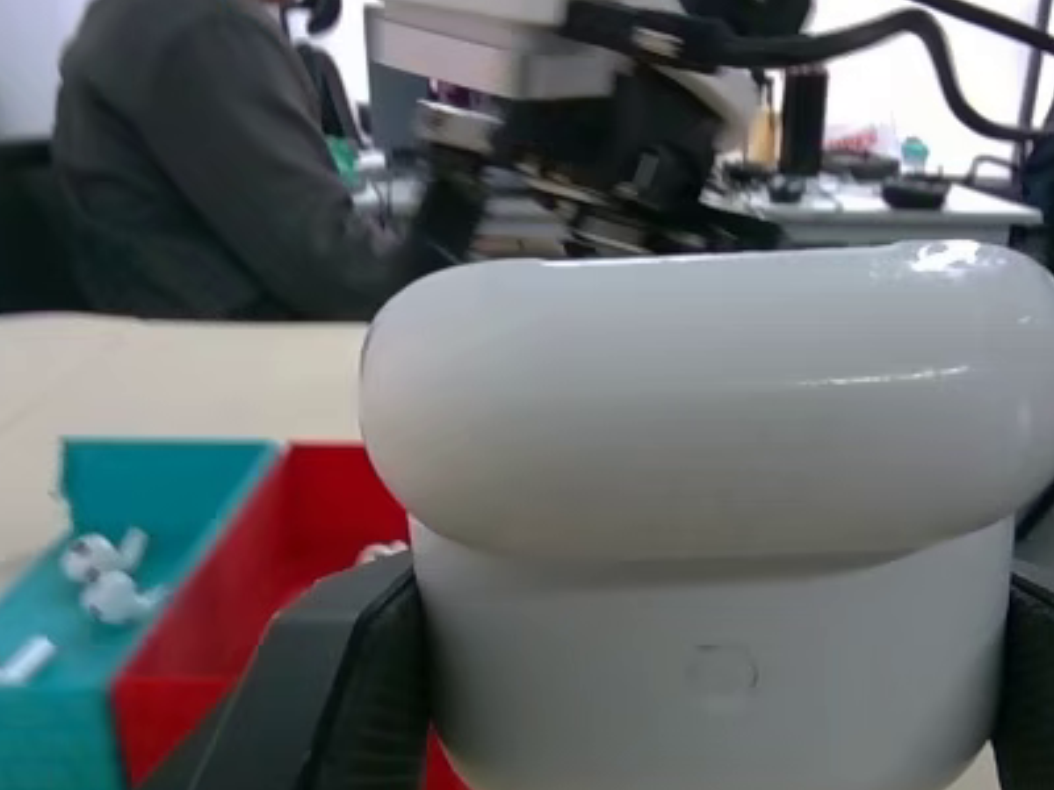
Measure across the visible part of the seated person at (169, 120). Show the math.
Physical size ~ 25.8 cm
Edges: (53, 149), (309, 86)
Size in the image = sqrt((309 - 53)**2 + (149 - 86)**2) = 264 px
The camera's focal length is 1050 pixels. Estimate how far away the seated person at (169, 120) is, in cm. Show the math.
Depth = focal length * physical size / size in the image = 1050 * 25.8 / 264 = 102.6 cm
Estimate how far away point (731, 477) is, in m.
0.07
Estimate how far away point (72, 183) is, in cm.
101.6
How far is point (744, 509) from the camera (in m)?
0.07
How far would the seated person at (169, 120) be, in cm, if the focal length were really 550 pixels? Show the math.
Depth = focal length * physical size / size in the image = 550 * 25.8 / 264 = 53.8 cm
